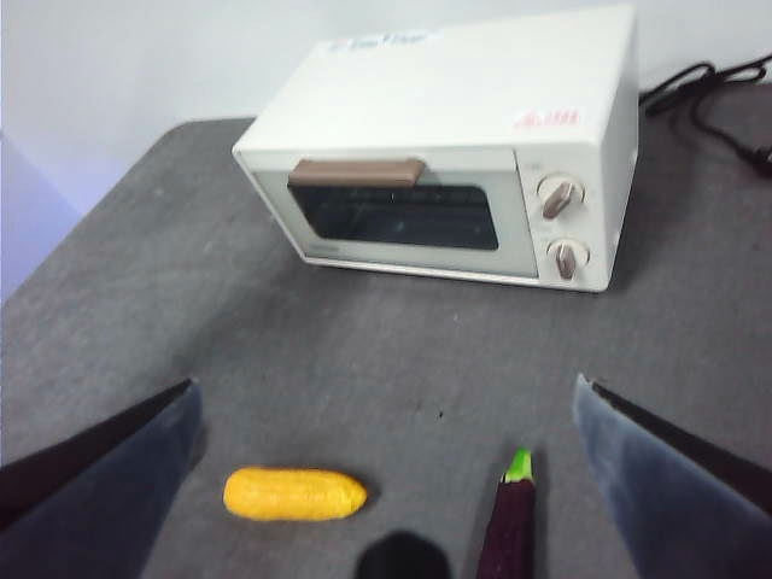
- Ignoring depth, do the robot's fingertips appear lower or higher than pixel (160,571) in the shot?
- higher
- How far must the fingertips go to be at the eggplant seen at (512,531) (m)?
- around 0.324 m
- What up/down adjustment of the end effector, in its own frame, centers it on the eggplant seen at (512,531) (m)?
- 0.243 m down
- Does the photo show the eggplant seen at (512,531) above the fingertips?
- no
